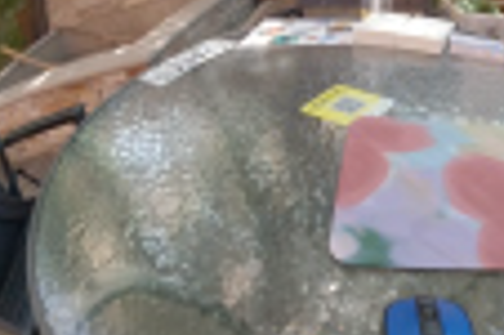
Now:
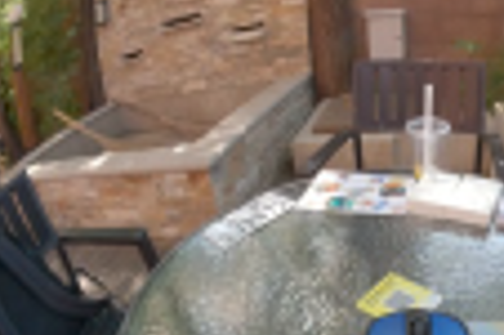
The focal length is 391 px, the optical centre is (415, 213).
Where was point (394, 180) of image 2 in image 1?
[341, 22]
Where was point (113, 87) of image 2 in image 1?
[56, 13]
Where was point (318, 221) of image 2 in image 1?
[261, 54]
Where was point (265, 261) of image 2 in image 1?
[202, 88]
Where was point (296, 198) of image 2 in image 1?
[238, 41]
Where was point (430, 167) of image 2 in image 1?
[378, 10]
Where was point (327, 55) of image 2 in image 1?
out of view
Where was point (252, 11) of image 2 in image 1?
out of view
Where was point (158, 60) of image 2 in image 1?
out of view
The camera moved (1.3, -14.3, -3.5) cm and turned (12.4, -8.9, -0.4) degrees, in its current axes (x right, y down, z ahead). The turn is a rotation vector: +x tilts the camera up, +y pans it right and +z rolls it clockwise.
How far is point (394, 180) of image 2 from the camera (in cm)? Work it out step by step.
In image 1: (341, 22)
Lens distortion: too large to triangulate
Depth by eye ≈ 79.4 cm
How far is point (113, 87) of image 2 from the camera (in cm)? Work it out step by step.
In image 1: (56, 13)
Lens distortion: too large to triangulate
Depth by eye ≈ 309.4 cm
